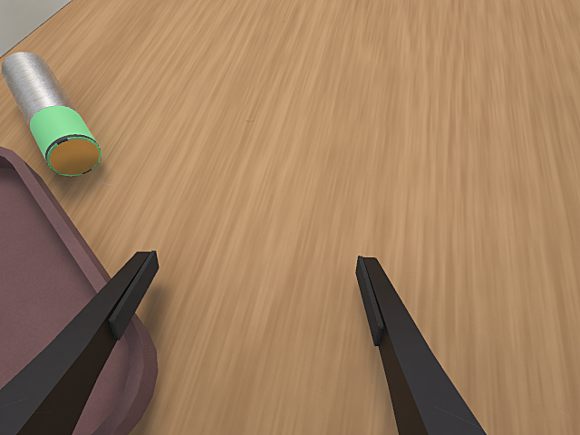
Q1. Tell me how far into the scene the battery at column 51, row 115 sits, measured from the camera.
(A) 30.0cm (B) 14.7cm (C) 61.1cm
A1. B

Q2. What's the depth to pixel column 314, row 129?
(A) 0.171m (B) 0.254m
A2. A

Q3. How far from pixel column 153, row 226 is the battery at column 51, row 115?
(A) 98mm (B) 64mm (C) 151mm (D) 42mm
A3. B

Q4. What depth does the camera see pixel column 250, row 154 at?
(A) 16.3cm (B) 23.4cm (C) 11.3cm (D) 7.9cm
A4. A

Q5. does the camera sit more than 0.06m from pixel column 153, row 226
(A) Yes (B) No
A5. A

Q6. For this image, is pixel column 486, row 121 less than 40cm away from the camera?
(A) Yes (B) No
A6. A

